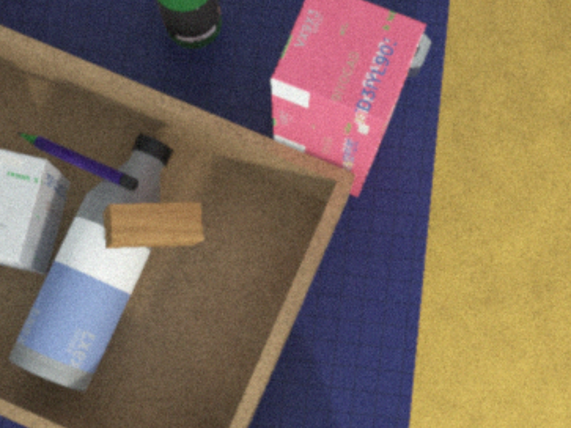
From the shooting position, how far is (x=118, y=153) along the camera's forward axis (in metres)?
0.672

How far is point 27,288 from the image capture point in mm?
648

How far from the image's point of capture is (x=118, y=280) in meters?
0.598

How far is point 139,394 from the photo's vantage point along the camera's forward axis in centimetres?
63.0

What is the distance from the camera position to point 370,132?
1.676 ft

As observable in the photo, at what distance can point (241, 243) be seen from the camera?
2.152ft
